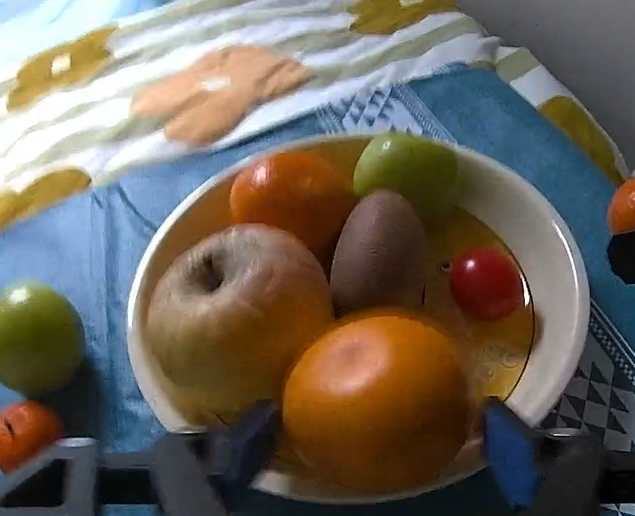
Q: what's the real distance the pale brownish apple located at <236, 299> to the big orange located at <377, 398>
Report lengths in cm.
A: 6.2
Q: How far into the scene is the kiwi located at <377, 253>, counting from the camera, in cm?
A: 20.9
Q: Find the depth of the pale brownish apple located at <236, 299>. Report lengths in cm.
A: 17.7
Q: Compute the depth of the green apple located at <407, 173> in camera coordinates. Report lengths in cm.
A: 24.2
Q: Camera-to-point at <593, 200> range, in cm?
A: 27.2
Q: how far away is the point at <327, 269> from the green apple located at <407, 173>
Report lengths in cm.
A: 5.9
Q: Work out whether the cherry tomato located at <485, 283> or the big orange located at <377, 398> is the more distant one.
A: cherry tomato
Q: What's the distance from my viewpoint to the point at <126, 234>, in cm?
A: 31.6
